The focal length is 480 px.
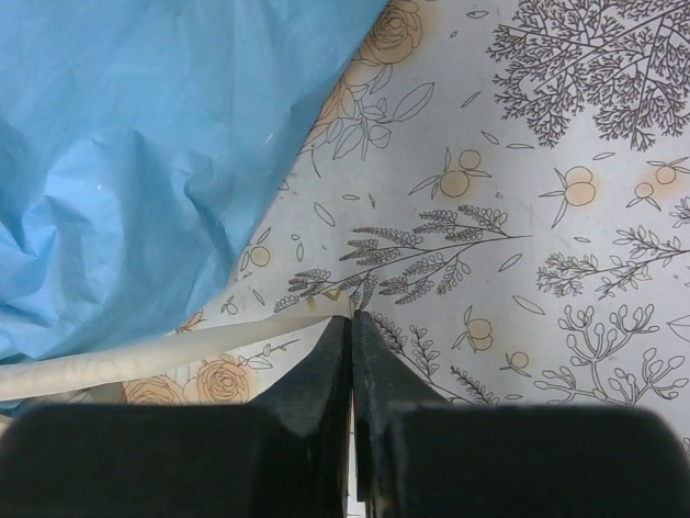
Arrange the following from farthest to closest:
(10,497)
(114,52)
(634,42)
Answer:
(634,42) > (114,52) > (10,497)

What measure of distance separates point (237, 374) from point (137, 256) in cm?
8.2

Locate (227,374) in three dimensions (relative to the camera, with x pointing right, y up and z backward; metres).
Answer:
(-0.055, -0.054, -0.221)

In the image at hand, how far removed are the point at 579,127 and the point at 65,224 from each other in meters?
0.184

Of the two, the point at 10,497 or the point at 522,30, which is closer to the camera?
the point at 10,497

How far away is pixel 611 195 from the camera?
6.96 inches

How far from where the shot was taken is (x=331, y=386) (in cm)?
8.7

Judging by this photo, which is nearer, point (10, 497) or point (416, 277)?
point (10, 497)

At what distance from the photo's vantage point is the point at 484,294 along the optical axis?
0.191 meters

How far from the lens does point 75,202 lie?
0.496 feet

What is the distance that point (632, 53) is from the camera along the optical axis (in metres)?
0.171

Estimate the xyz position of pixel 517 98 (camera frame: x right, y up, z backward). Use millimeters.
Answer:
(66, 62, -181)

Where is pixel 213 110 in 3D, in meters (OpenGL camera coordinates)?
(-0.044, 0.050, -0.160)

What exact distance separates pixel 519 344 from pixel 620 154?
8.2cm

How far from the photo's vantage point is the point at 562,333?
0.186 m

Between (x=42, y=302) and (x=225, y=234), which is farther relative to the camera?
(x=225, y=234)

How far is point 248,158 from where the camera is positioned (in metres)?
0.173

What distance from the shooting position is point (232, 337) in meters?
0.197

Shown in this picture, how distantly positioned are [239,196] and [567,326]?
0.138 m

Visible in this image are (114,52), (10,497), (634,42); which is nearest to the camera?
(10,497)

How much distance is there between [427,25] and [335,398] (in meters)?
0.159

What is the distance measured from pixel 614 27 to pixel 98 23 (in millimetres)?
174

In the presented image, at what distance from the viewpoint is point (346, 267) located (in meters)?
0.203
